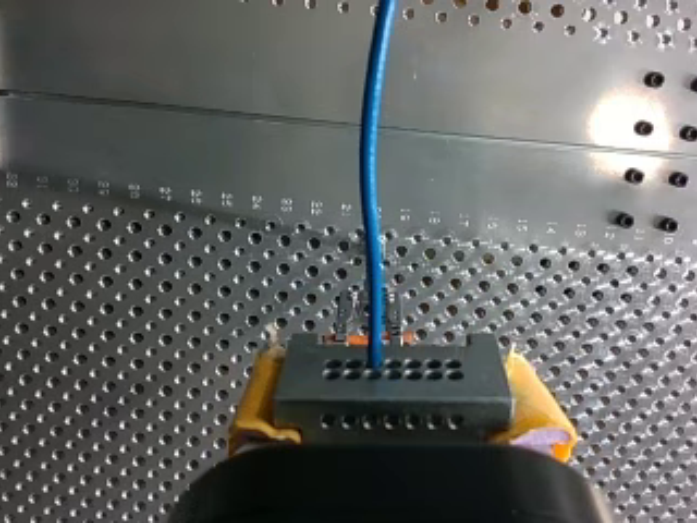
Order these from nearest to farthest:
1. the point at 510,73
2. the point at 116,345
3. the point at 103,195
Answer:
the point at 510,73 → the point at 103,195 → the point at 116,345

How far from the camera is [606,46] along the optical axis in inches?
15.94

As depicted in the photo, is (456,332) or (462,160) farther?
(456,332)

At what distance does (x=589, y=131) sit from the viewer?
0.419 m

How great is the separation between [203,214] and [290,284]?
0.074 m

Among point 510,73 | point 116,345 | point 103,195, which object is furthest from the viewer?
point 116,345

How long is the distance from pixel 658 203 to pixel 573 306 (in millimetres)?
88

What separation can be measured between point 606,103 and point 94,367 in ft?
1.290

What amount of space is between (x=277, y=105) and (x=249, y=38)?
43mm

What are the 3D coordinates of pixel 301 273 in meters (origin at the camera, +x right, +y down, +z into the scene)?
(-0.032, 0.008, 0.454)

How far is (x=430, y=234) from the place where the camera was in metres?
0.443

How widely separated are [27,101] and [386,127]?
0.744ft

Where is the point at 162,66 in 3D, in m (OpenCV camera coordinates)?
(-0.115, -0.121, 0.420)

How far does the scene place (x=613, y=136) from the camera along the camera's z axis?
0.420 m

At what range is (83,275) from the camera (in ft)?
1.510

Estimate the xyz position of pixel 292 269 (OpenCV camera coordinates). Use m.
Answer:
(-0.038, 0.005, 0.453)

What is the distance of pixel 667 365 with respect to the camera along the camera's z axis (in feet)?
1.517

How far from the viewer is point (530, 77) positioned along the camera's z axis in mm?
412

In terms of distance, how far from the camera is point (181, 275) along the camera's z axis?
0.461 meters

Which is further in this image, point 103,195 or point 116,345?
point 116,345

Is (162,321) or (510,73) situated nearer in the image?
(510,73)

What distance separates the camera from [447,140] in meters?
0.425

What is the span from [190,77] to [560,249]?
26.7cm
